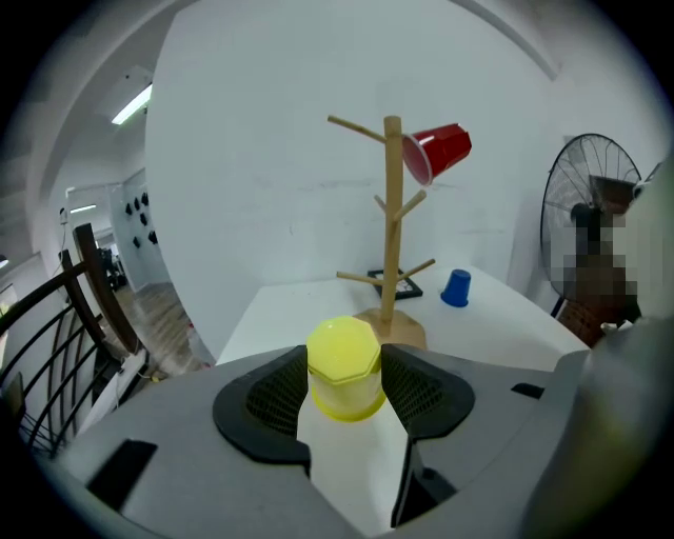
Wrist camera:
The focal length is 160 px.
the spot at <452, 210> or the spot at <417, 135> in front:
spot at <417, 135>
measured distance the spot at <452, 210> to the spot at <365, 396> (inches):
23
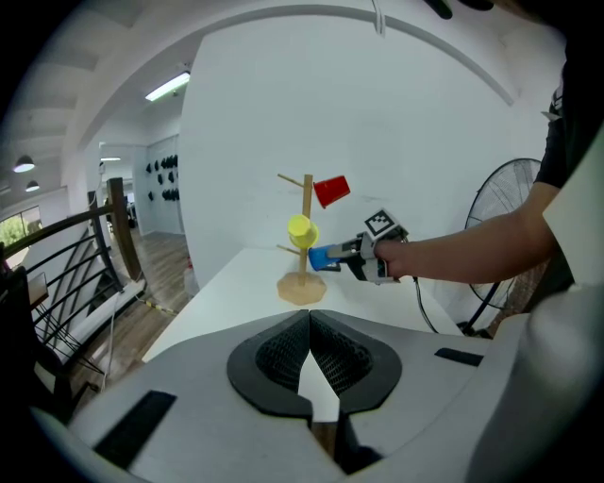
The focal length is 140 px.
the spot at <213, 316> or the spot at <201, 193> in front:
spot at <213, 316>
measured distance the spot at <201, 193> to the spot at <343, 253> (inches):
29
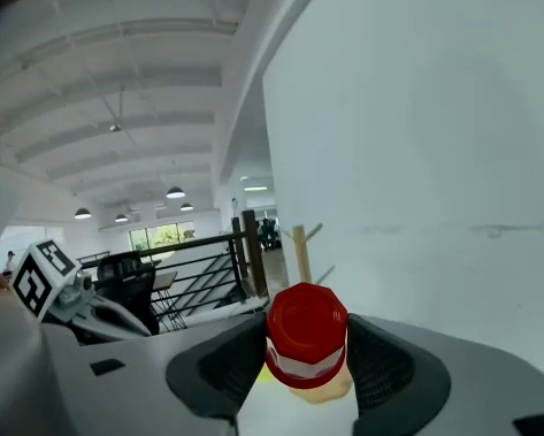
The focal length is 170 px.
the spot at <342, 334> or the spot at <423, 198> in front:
spot at <342, 334>
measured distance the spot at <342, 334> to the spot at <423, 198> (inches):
15
